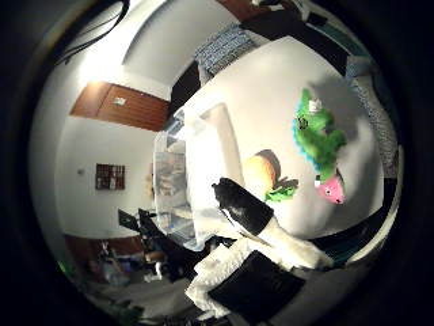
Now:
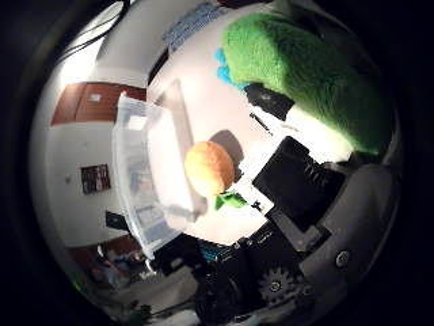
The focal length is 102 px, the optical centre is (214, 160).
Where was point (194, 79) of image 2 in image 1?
[241, 104]
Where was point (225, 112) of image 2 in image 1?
[268, 135]
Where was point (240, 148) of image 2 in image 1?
[278, 162]
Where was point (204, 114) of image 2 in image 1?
[250, 134]
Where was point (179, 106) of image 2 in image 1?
[225, 123]
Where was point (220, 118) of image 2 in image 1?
[264, 139]
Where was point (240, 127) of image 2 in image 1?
[279, 147]
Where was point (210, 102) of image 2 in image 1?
[256, 126]
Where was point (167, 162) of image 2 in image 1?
[217, 167]
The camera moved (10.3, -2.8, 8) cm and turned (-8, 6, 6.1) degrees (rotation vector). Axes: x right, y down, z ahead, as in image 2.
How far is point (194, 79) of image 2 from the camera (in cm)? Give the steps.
Match in image 1: (241, 104)
Lens distortion: too large to triangulate
Estimated depth ≈ 26.2 cm
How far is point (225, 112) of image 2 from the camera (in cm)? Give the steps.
Match in image 1: (268, 135)
Lens distortion: too large to triangulate
Estimated depth ≈ 21.5 cm
